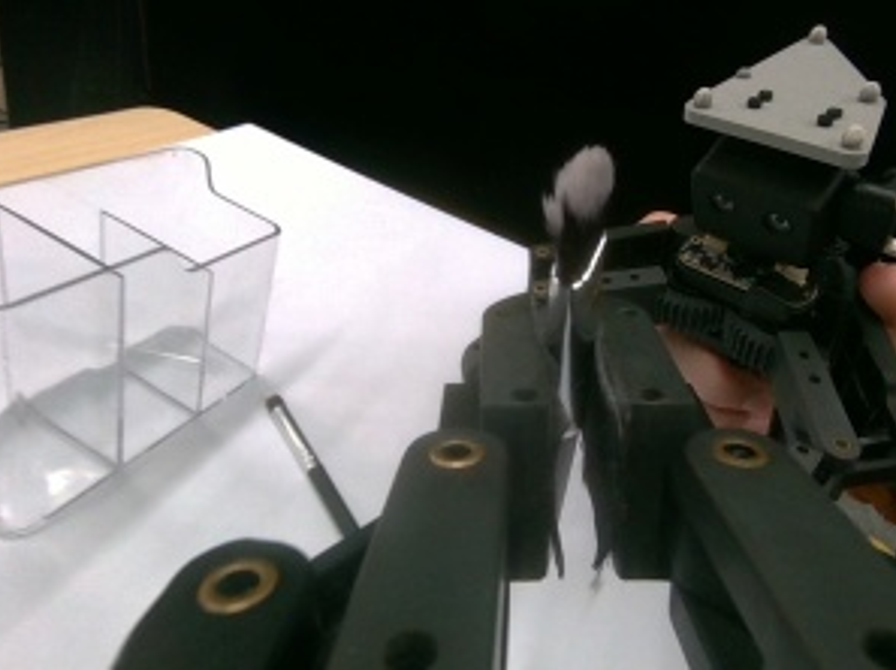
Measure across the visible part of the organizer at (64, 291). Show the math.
True size ≈ 11.5 cm
Opposite edges: (49, 178), (113, 473)
Apparent size = √((113 - 49)² + (473 - 178)²) = 302 px
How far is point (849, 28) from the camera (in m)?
0.952
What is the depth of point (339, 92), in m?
1.085
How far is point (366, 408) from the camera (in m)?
0.336
